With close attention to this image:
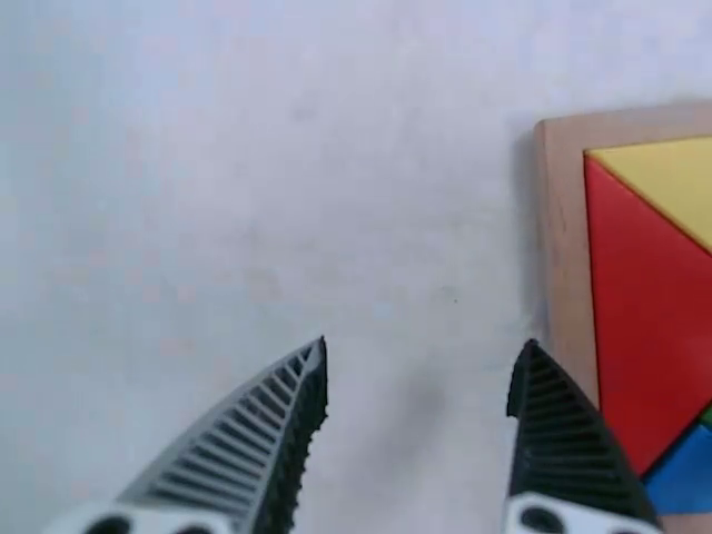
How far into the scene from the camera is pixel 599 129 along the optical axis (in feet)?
0.43

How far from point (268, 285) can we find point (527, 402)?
2.98 inches

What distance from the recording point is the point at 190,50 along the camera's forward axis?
0.14 meters

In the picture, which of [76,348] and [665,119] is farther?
[76,348]

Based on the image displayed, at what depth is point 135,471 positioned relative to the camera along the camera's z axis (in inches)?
6.14

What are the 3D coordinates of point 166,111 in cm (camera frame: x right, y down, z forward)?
(-5.0, -4.2, 14.3)

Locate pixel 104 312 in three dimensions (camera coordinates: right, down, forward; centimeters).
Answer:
(-7.2, 1.5, 15.1)

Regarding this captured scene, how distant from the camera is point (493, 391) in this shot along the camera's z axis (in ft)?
0.47

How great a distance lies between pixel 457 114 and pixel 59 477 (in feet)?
0.53

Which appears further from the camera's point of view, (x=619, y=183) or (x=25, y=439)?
(x=25, y=439)

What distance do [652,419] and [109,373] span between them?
154 mm

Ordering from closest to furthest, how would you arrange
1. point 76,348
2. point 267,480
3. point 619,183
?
point 267,480 < point 619,183 < point 76,348

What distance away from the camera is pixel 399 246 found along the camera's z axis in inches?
5.62

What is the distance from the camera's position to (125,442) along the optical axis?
155 mm

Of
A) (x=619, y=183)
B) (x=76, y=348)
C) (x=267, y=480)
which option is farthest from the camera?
(x=76, y=348)

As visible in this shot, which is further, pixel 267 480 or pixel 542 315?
pixel 542 315

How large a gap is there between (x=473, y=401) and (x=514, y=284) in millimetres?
36

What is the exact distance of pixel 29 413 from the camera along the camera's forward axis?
0.16 metres

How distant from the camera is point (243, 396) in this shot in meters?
0.10

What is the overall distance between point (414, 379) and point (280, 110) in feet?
0.28

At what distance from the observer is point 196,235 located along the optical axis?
5.78 inches

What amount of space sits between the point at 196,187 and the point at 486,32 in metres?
0.09

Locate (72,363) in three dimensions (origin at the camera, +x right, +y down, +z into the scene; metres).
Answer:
(-0.082, 0.031, 0.154)
